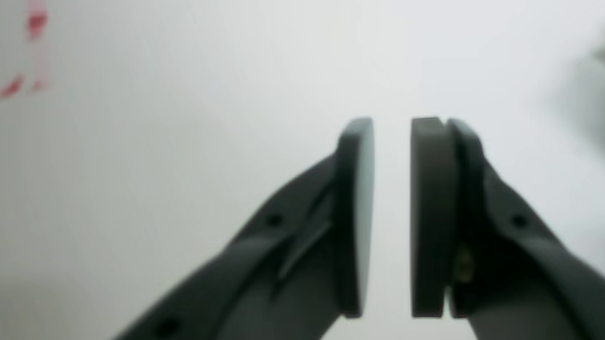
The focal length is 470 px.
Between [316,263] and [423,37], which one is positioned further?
[423,37]

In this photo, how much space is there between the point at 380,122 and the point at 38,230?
186mm

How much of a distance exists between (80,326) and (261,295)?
217 millimetres

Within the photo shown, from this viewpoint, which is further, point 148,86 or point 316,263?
point 148,86

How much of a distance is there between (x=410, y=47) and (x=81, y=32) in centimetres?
18.6

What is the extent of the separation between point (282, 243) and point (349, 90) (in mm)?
186

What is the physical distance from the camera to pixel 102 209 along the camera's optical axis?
0.269 metres

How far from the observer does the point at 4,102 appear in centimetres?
29.4

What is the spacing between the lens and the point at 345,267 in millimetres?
95

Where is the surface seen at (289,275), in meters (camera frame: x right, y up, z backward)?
(-0.002, -0.018, -0.080)

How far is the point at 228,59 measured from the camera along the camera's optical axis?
273 millimetres

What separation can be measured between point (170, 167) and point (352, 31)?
0.123m

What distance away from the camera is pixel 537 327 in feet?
0.217

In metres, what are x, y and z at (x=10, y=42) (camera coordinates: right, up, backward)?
(-0.160, 0.072, -0.302)

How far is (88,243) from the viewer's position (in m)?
0.266

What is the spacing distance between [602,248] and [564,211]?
27 millimetres

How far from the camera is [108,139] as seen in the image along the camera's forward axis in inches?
10.90

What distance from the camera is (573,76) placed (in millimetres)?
234

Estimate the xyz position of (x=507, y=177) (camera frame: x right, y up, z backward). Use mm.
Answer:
(108, -4, -231)

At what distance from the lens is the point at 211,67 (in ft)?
0.900

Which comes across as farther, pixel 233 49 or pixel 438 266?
pixel 233 49
